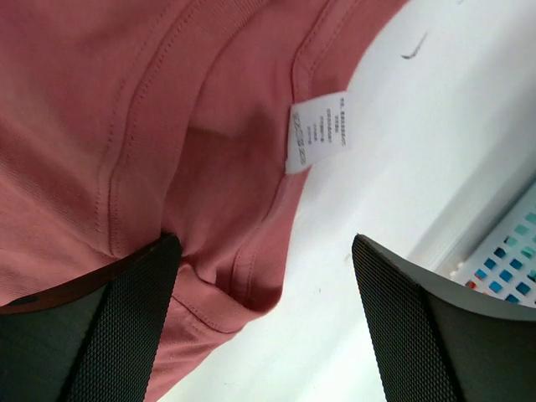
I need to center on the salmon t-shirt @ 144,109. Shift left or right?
Left
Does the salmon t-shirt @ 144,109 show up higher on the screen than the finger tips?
Yes
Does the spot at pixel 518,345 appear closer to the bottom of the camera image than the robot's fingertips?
Yes
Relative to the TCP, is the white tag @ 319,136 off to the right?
Yes
